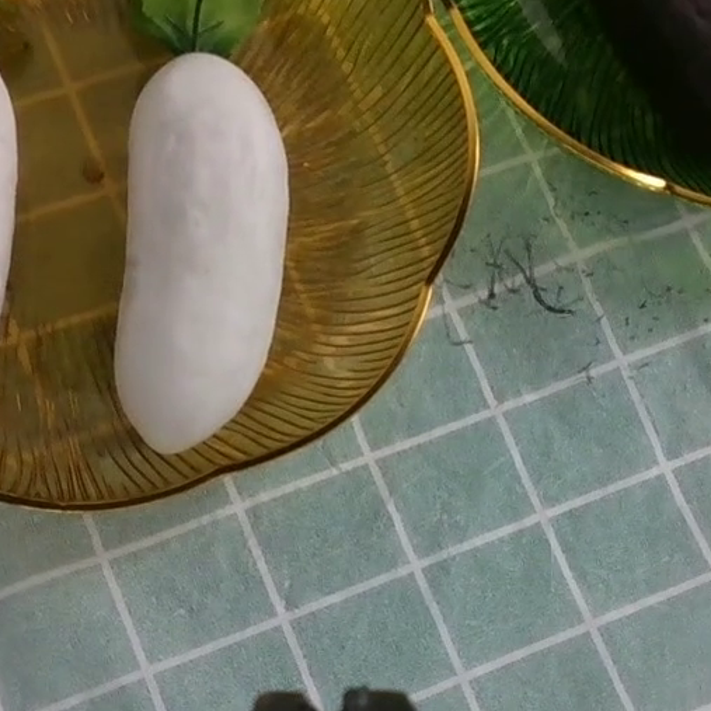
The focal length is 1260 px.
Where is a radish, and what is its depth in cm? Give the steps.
Position in the image: (206, 145)
Edge pixels: (126, 200), (287, 203)
Size in pixels = √((287 - 126)² + (203 - 200)²) = 161 px
True size ≈ 4.9 cm
Depth = focal length · true size / size in pixels = 1260 · 4.9 / 161 = 38.3 cm
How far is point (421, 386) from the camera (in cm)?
42.9
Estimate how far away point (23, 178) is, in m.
0.430
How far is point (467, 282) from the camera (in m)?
0.438
